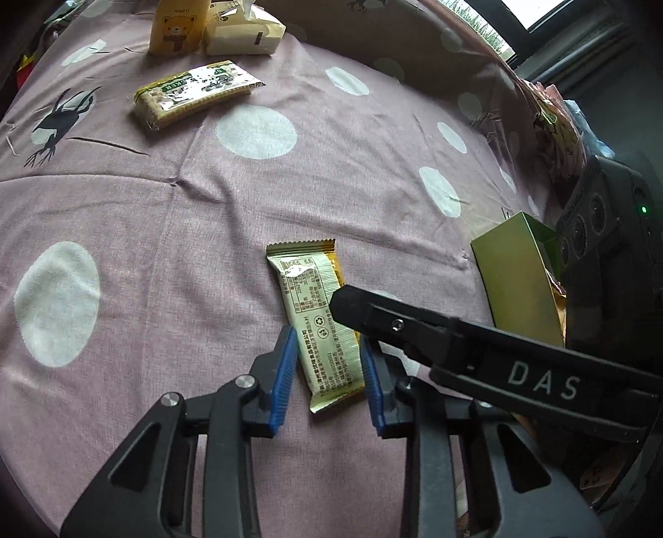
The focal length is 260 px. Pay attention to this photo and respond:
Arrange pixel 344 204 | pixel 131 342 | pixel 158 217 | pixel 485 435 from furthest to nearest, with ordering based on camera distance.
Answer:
pixel 344 204
pixel 158 217
pixel 131 342
pixel 485 435

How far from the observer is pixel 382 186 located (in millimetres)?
210

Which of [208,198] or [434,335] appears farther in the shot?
[208,198]

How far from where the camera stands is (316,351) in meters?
0.125

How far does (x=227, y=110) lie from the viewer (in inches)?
6.63

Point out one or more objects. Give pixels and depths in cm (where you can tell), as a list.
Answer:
- green box [518, 273]: 19.3 cm
- pink dotted bedsheet [289, 199]: 16.5 cm
- yellow bear-print bottle [178, 29]
- cracker pack [195, 93]: 14.1 cm
- tissue pack [245, 30]

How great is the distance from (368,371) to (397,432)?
28 mm

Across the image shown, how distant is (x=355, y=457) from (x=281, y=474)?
0.143ft

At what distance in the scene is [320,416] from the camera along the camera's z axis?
119mm

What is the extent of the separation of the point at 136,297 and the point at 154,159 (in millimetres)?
96

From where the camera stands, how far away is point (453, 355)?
0.063m

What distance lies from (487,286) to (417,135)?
0.684 ft

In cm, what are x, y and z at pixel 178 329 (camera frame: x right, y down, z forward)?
(-7.6, 2.9, 10.6)

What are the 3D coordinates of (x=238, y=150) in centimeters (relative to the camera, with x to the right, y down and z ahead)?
(-6.8, -8.7, 16.1)

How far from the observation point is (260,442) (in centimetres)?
10.1

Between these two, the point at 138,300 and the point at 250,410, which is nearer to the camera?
the point at 250,410

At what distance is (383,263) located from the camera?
7.04 inches

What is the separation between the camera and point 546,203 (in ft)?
1.763
